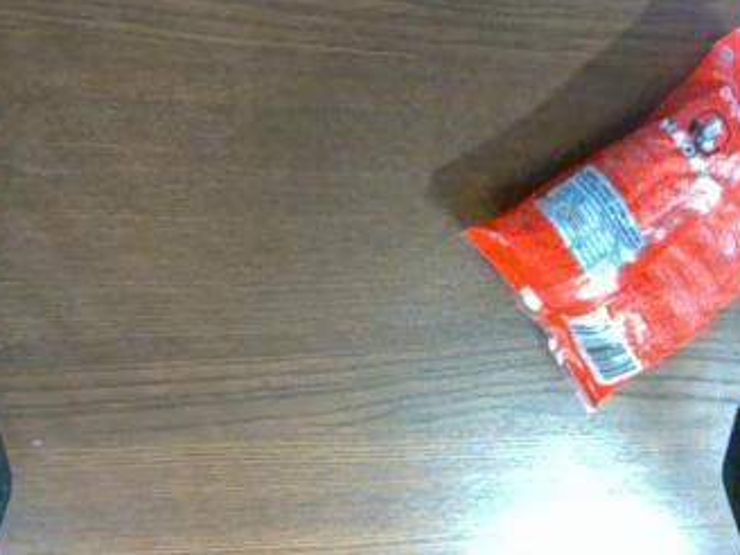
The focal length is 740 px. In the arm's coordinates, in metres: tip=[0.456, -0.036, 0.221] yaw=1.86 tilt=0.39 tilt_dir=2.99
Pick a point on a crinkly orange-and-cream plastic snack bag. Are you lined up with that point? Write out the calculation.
Crinkly orange-and-cream plastic snack bag: pixel (653, 231)
Going straight down, the gripper lands at: (278, 210)
Error right in the image ≈ 0.157 m
Error up in the image ≈ -0.006 m
Image right, in the arm's axes = (cos(yaw), sin(yaw)) = (cos(1.86), sin(1.86)) = (-0.285, 0.958)
Image up, in the arm's axes = (-sin(yaw), cos(yaw)) = (-0.958, -0.285)
Move = error right · image right + error up · image up = 0.157 · (-0.285, 0.958) + (-0.006) · (-0.958, -0.285) = (-0.039, 0.152) m
Target = tip + move = (0.456, -0.036) + (-0.039, 0.152) = (0.417, 0.116) m
Distance to move = √((-0.039)² + 0.152²) = 0.157 m
Lined up (within 0.02 m)? 0.157 ≥ 0.02, so no
